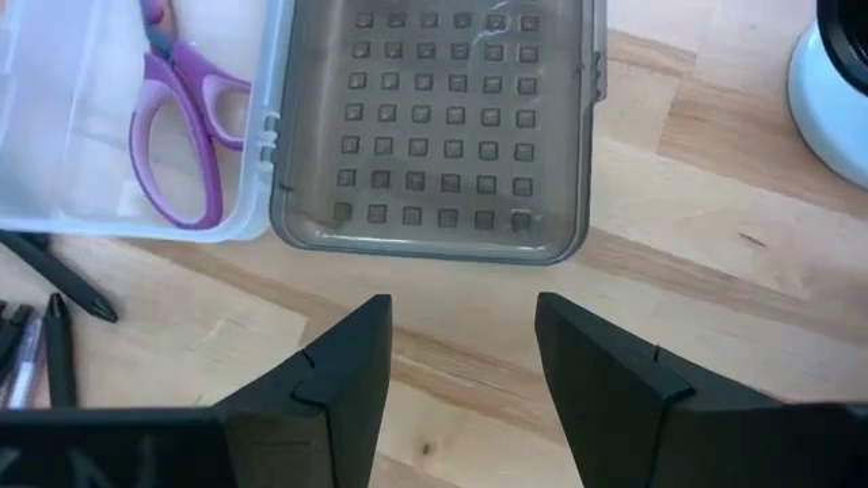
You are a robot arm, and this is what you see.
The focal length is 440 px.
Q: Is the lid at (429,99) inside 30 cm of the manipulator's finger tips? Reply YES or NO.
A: YES
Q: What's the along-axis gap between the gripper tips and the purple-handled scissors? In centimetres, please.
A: approx. 15 cm
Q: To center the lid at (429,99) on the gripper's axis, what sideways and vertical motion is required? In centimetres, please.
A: left 1 cm, then up 5 cm
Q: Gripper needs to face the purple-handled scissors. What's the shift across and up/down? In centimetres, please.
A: left 14 cm, then up 6 cm
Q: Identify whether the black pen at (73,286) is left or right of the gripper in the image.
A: left
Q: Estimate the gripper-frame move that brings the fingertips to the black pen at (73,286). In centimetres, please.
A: left 19 cm, then down 4 cm, then forward 10 cm
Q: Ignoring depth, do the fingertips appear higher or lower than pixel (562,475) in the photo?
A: higher
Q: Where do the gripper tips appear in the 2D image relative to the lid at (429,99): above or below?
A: below
